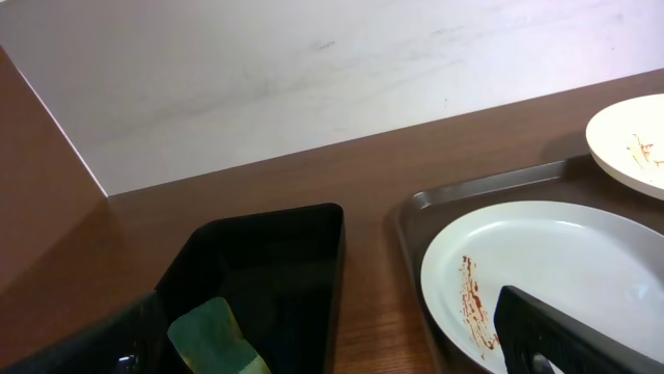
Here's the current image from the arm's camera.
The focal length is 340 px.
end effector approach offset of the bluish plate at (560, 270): 0.15 meters
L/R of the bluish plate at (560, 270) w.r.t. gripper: right
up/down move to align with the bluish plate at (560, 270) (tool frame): down: 0.11 meters
